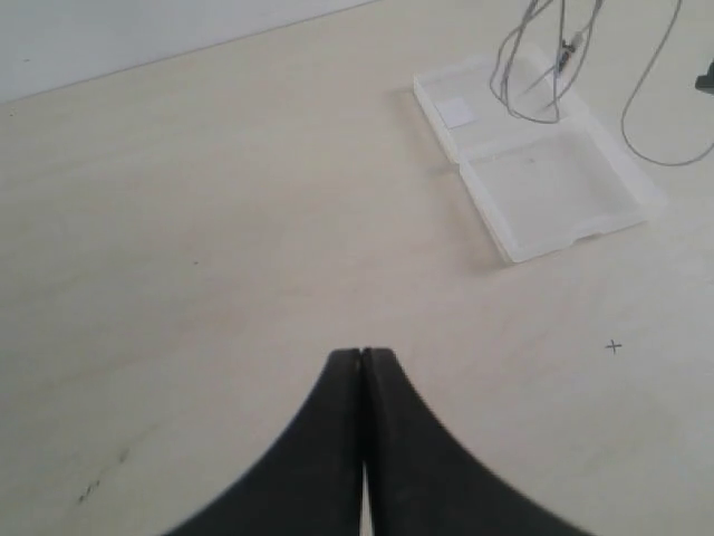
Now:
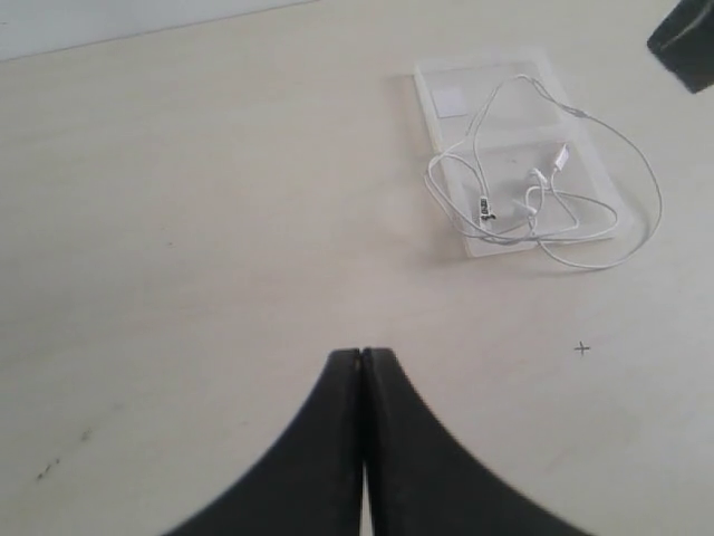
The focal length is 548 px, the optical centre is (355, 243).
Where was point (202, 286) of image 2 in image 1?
[229, 303]
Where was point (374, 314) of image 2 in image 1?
[400, 322]
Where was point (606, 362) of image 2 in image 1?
[640, 359]
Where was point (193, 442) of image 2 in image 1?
[228, 458]
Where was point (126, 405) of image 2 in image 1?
[162, 425]
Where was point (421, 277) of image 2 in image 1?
[445, 283]
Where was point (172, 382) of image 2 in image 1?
[205, 400]
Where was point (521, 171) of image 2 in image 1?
[540, 169]
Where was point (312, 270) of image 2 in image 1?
[336, 282]
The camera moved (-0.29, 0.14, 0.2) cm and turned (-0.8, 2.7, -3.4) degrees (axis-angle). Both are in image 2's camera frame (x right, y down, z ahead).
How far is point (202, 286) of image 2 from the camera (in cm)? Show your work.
In image 1: (229, 303)
Lens distortion: small
With the camera's turn undone = (229, 303) rotated by (0.8, -2.7, 3.4) degrees = (199, 288)
Disparity in x = 199 - 202 = -3 px, too small to triangulate
Estimated depth: about 36.9 cm
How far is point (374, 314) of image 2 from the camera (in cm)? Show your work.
In image 1: (400, 322)
Lens distortion: small
With the camera's turn undone = (400, 322) rotated by (0.8, -2.7, 3.4) degrees = (370, 316)
Disparity in x = 370 - 374 = -4 px, too small to triangulate
Estimated depth: about 35.8 cm
